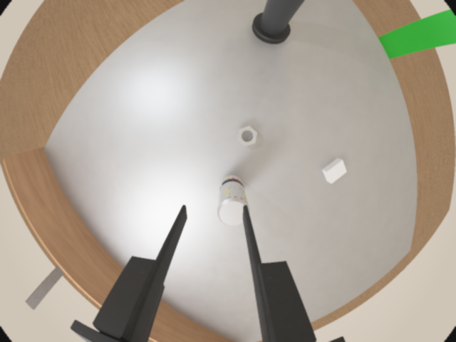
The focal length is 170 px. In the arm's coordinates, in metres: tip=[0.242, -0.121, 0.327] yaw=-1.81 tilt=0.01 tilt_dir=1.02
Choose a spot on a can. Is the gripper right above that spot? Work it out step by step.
Can: at (231, 201)
Spot straight below the gripper: (222, 160)
Gap right in the image ≈ 0.018 m
Gap up in the image ≈ -0.038 m
Image right, in the arm's axes = (cos(yaw), sin(yaw)) = (cos(-1.81), sin(-1.81)) = (-0.237, -0.972)
Image up, in the arm's axes = (-sin(yaw), cos(yaw)) = (0.972, -0.237)
Move = gap right × image right + gap up × image up = 0.018 × (-0.237, -0.972) + (-0.038) × (0.972, -0.237) = (-0.041, -0.008) m
Goal = tip + move = (0.242, -0.121) + (-0.041, -0.008) = (0.201, -0.129) m
Length of the move = √((-0.041)² + (-0.008)²) = 0.042 m
Lined up (within 0.02 m)? 0.042 ≥ 0.02, so no
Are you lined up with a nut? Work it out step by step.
Nut: at (252, 135)
Spot straight below the gripper: (222, 160)
Gap right in the image ≈ 0.065 m
Gap up in the image ≈ 0.056 m
Image right, in the arm's axes = (cos(yaw), sin(yaw)) = (cos(-1.81), sin(-1.81)) = (-0.237, -0.972)
Image up, in the arm's axes = (-sin(yaw), cos(yaw)) = (0.972, -0.237)
Move = gap right × image right + gap up × image up = 0.065 × (-0.237, -0.972) + 0.056 × (0.972, -0.237) = (0.039, -0.076) m
Goal = tip + move = (0.242, -0.121) + (0.039, -0.076) = (0.281, -0.197) m
Length of the move = √(0.039² + (-0.076)²) = 0.085 m
Lined up (within 0.02 m)? 0.085 ≥ 0.02, so no
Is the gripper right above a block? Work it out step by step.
Block: at (334, 170)
Spot straight below the gripper: (222, 160)
Gap right in the image ≈ 0.274 m
Gap up in the image ≈ -0.017 m
Image right, in the arm's axes = (cos(yaw), sin(yaw)) = (cos(-1.81), sin(-1.81)) = (-0.237, -0.972)
Image up, in the arm's axes = (-sin(yaw), cos(yaw)) = (0.972, -0.237)
Move = gap right × image right + gap up × image up = 0.274 × (-0.237, -0.972) + (-0.017) × (0.972, -0.237) = (-0.081, -0.262) m
Goal = tip + move = (0.242, -0.121) + (-0.081, -0.262) = (0.161, -0.383) m
Length of the move = √((-0.081)² + (-0.262)²) = 0.274 m
Lined up (within 0.02 m)? 0.274 ≥ 0.02, so no
